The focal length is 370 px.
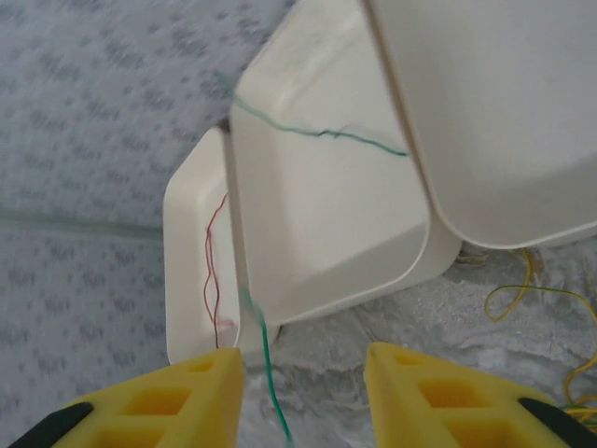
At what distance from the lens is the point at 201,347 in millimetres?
646

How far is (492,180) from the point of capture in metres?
0.303

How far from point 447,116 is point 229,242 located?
17.22 inches

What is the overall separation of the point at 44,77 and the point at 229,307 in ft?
1.413

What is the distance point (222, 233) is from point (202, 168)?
13.1 centimetres

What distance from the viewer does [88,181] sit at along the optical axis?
70.6cm

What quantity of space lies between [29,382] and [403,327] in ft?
2.292

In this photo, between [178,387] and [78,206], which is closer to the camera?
[178,387]

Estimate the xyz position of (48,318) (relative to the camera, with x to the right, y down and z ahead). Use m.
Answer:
(-0.504, 0.189, 0.722)

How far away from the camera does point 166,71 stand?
0.513 metres

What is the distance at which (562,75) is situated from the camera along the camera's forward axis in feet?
0.903

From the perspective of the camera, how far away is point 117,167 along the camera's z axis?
68.7cm

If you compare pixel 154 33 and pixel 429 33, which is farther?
pixel 154 33

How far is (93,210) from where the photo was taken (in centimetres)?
80.4

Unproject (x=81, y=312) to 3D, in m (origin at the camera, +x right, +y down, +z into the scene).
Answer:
(-0.462, 0.186, 0.764)

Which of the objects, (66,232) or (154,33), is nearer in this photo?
(154,33)

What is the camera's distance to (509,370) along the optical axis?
11.14 inches

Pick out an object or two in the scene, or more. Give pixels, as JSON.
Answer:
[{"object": "green strand", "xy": [269, 369]}]
